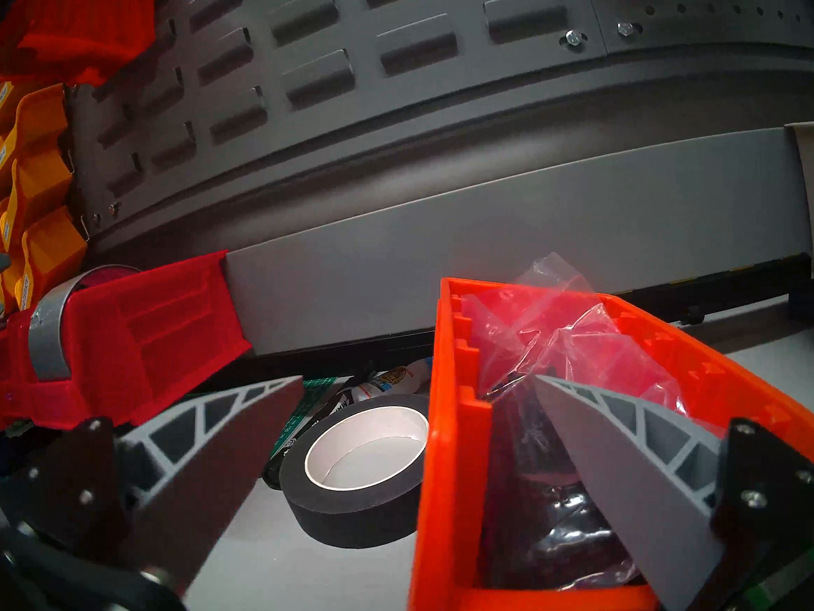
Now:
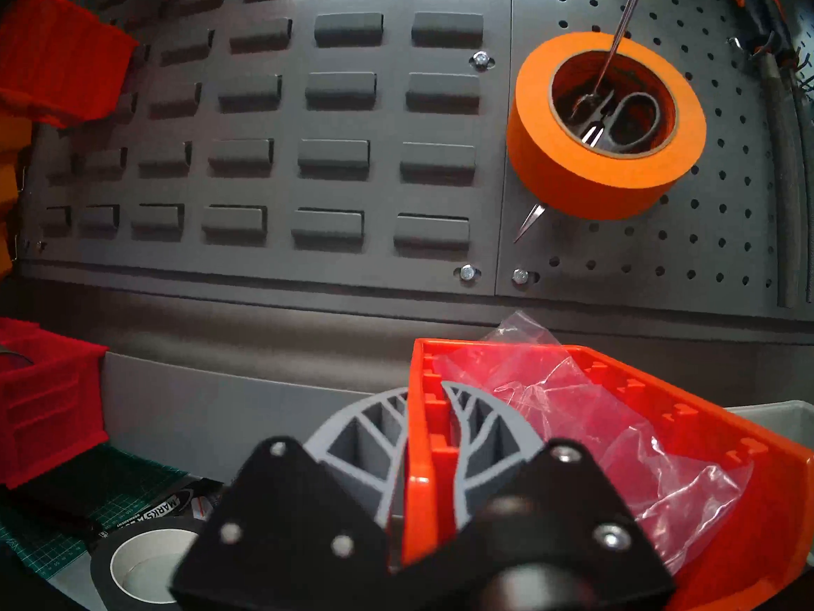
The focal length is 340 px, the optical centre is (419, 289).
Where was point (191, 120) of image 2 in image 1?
[239, 9]
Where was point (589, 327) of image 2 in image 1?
[703, 69]
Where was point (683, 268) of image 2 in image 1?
[752, 6]
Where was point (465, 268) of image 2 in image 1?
[569, 34]
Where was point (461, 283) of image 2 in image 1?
[571, 50]
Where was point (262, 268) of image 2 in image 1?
[361, 110]
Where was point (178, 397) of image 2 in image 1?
[321, 262]
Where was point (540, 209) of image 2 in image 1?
out of view
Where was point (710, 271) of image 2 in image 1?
[772, 9]
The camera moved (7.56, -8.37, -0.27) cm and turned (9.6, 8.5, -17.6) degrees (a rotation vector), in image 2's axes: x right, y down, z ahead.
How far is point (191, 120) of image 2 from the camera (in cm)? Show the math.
In image 1: (239, 9)
Lens distortion: too large to triangulate
Depth by eye ≈ 24.6 cm
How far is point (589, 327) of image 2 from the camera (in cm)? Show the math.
In image 1: (703, 69)
Lens distortion: too large to triangulate
Depth by eye ≈ 23.9 cm
